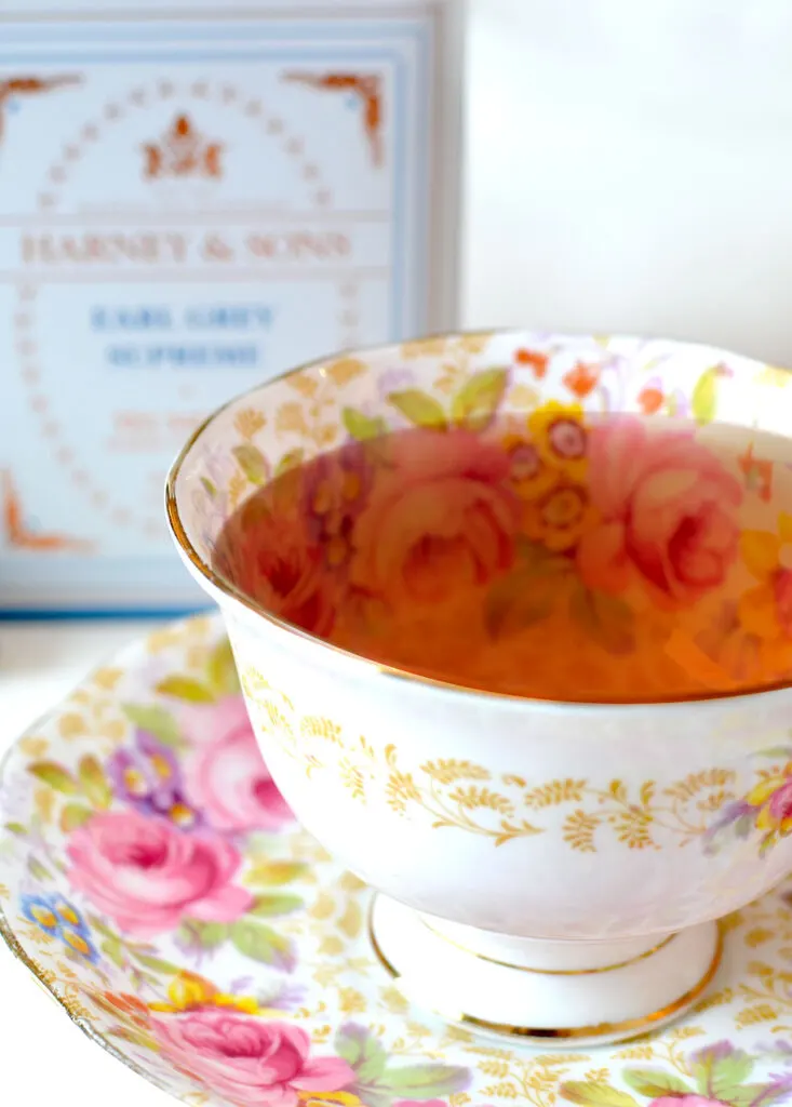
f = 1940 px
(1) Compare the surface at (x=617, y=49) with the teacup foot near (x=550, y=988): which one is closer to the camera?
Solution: the teacup foot near (x=550, y=988)
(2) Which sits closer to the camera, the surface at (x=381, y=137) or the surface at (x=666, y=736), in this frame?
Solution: the surface at (x=666, y=736)
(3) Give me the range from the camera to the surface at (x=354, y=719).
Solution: 21.0 centimetres
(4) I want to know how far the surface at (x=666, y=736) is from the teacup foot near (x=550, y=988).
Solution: 5.6 centimetres
